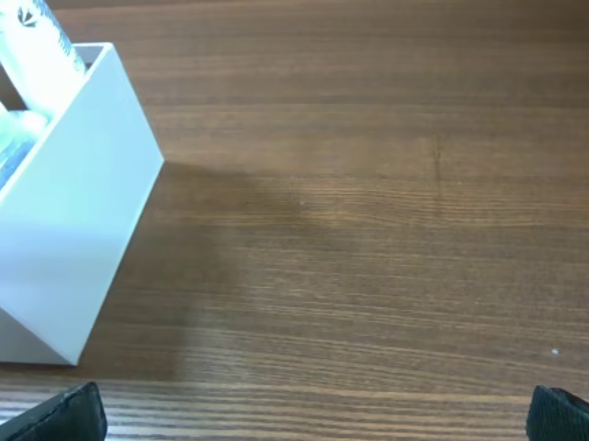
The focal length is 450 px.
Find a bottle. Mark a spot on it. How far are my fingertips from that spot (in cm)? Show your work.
Where the fingertips would meet: pixel (327, 406), depth ≈ 9.5 cm
Bottle: pixel (41, 62), depth ≈ 24.2 cm
Forward = object depth − fingertip depth = 24.2 − 9.5 = 14.7 cm
Right of the fingertips ≈ -15.7 cm
Down from the fingertips ≈ -13.5 cm
Straight-line distance = √(forward² + right² + down²) = √(14.7² + (-15.7)² + (-13.5)²) = 25.4 cm
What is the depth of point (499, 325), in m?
0.262
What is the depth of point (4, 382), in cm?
25.7
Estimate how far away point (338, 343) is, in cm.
26.1
